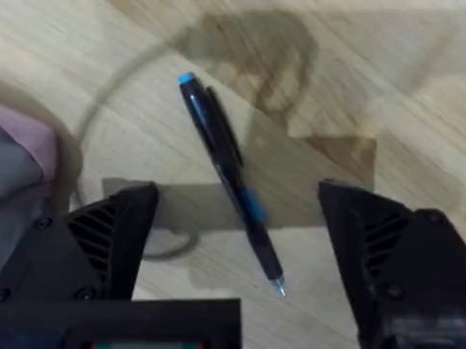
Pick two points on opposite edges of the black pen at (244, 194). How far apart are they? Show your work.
Real span: about 13.6 cm
Edge pixels: (188, 73), (284, 279)
Span in the image = sqrt((284 - 188)^2 + (279 - 73)^2) = 227 px
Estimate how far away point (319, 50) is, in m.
0.182
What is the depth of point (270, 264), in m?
0.213
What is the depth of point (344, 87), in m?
0.188
